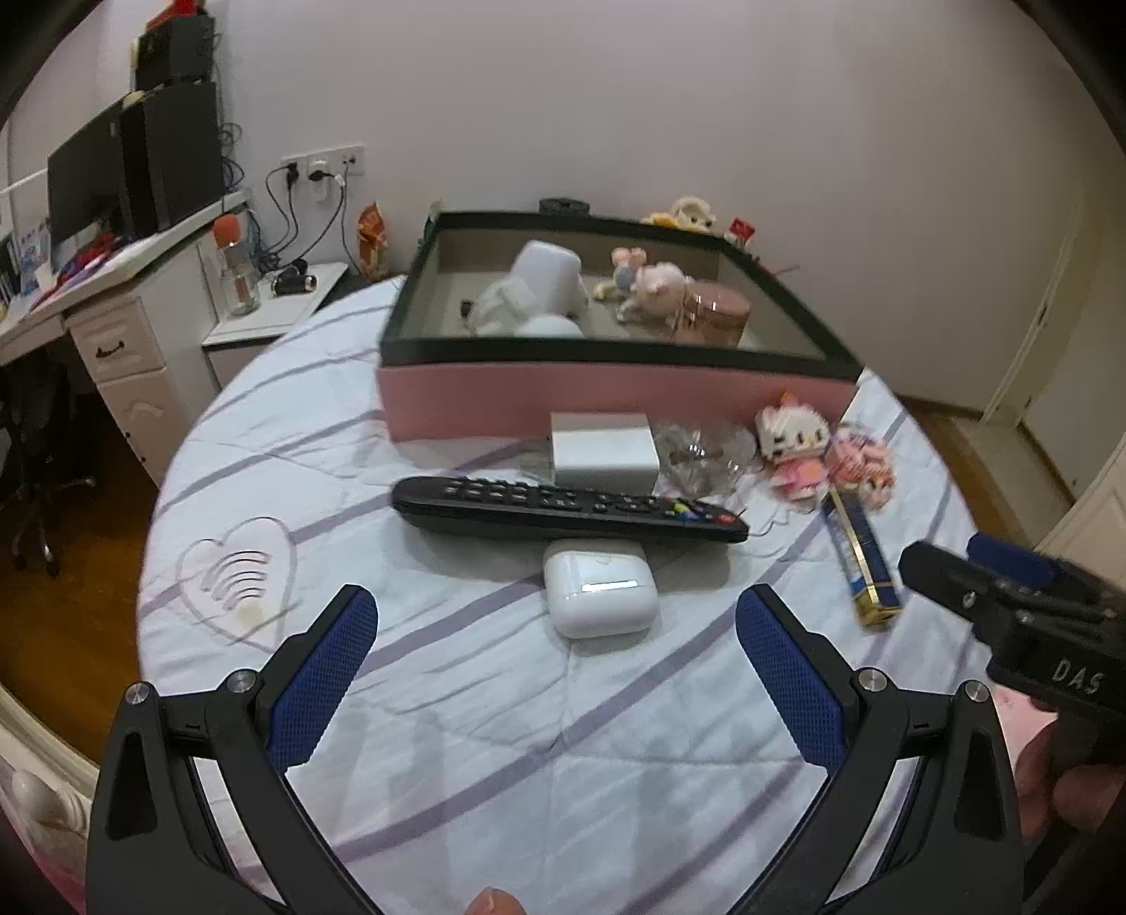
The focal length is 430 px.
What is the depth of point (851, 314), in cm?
130.3
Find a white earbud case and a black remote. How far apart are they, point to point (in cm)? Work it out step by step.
White earbud case: pixel (599, 595), depth ≈ 15.0 cm
Black remote: pixel (563, 507), depth ≈ 16.3 cm
Difference across the image ≈ 3.3 cm
Depth difference = 16.3 - 15.0 = 1.3 cm
Distance = √(difference across the image² + depth difference²) = √(3.3² + 1.3²) = 3.5 cm
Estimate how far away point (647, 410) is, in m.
0.22
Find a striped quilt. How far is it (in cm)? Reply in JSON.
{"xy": [492, 704], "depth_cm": 13.1}
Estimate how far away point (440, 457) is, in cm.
20.8
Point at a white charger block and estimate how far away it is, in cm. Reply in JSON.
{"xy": [604, 450], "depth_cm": 19.8}
